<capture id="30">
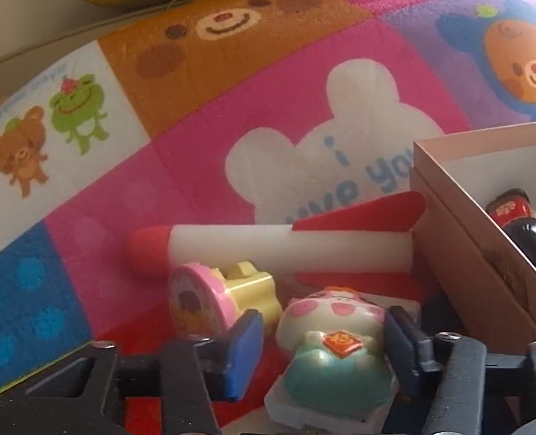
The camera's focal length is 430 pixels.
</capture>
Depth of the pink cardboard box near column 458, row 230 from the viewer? About 18.1 cm
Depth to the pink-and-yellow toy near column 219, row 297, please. About 18.6 cm
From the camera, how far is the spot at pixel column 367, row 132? About 28.0 cm
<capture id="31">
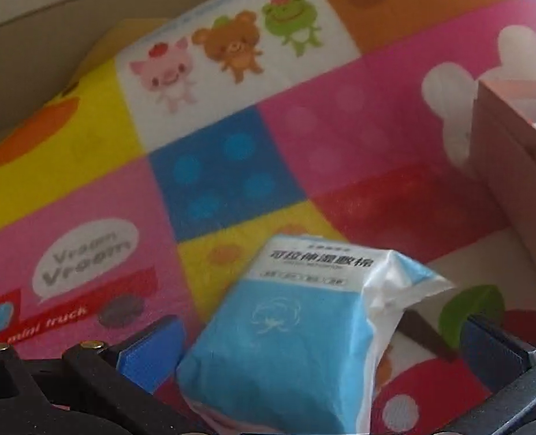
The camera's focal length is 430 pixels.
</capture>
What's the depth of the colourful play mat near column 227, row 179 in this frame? About 32.0 cm
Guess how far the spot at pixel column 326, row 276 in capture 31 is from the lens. About 16.5 cm
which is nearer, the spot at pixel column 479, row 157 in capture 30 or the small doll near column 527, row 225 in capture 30 The small doll near column 527, row 225 in capture 30
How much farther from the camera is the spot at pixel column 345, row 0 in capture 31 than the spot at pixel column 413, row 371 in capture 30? 24.7 cm
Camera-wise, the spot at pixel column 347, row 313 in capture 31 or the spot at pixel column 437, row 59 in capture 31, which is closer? The spot at pixel column 347, row 313 in capture 31
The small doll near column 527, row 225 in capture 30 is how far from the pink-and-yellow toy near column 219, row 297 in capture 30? About 16.1 cm
